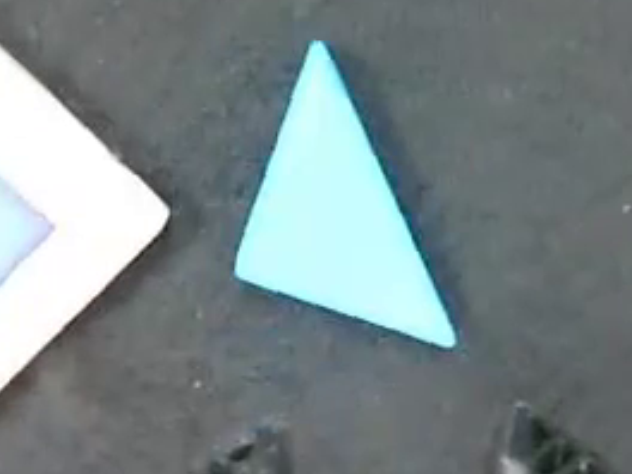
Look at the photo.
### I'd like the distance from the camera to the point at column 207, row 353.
168 millimetres

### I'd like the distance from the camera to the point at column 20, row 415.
171 millimetres

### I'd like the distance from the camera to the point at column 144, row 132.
160 millimetres

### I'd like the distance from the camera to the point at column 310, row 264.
161 millimetres

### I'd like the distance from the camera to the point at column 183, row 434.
172 millimetres

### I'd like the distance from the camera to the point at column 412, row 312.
162 millimetres

